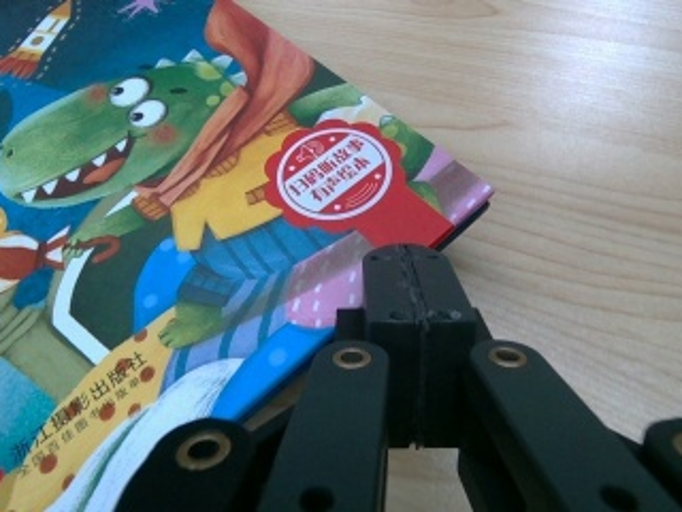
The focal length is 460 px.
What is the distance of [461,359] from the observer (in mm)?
74

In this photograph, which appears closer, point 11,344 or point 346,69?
point 11,344

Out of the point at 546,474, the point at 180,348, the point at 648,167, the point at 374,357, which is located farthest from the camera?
the point at 648,167

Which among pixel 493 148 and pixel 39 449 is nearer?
pixel 39 449

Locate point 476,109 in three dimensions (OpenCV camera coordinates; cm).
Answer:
(5.0, -5.4, 16.8)

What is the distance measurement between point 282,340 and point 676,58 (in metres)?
0.184

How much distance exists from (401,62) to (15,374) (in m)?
0.162

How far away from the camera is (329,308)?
97 millimetres

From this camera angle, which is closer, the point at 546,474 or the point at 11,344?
the point at 546,474

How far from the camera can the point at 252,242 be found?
0.358 ft

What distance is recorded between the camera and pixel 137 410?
0.091m

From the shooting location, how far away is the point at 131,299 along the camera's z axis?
0.334ft

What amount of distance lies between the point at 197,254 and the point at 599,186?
0.125 m

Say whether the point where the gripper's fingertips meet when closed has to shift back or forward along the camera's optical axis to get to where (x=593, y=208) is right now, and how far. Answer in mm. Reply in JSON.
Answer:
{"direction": "forward", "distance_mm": 31}

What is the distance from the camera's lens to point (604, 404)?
0.115m

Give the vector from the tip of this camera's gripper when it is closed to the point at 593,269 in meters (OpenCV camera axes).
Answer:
(0.060, -0.002, 0.021)

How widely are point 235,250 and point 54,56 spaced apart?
0.121 metres

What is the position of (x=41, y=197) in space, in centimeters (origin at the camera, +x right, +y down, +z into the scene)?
(-7.9, -1.6, 12.6)

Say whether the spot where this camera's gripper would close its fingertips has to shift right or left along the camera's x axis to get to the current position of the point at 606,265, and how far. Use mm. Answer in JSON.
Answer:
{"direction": "right", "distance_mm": 64}

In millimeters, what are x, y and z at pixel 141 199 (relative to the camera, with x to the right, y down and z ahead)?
(-51, -14, 120)

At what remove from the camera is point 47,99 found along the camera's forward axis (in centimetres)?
15.6

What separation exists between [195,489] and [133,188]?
3.69 inches

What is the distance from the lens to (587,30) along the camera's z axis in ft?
0.598

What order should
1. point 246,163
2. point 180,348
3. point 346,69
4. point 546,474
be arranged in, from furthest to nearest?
point 346,69 → point 246,163 → point 180,348 → point 546,474

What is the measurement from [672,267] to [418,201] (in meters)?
0.082

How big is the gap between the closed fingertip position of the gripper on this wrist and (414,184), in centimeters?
2.5

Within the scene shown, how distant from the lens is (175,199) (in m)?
0.120
